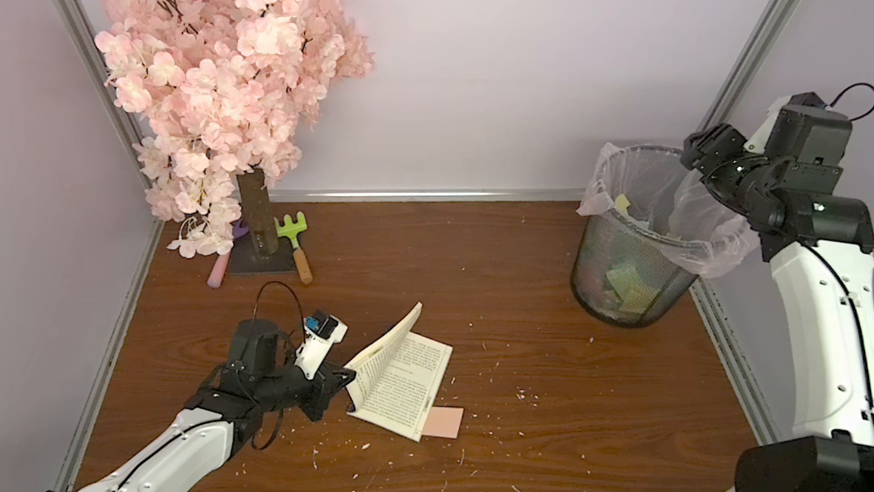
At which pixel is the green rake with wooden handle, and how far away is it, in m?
(289, 228), 1.164 m
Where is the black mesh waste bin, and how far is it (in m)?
(626, 275), 0.943 m
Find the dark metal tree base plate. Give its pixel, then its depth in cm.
(244, 260), 112.8 cm
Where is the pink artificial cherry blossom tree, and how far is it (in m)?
(229, 49), 0.660 m
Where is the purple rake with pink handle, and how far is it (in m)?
(215, 280), 1.074 m
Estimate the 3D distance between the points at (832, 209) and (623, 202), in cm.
50.2
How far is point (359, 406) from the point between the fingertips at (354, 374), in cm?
7.1
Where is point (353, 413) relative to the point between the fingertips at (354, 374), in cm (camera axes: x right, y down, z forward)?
-0.4, 7.8, 4.9
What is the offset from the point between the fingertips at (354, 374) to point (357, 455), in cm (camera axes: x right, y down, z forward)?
0.4, 13.5, 1.9
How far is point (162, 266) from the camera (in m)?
1.103
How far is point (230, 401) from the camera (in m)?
0.650
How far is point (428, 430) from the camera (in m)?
0.877
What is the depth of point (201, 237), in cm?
78.0
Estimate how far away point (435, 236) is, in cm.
118.3
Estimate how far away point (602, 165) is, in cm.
90.4
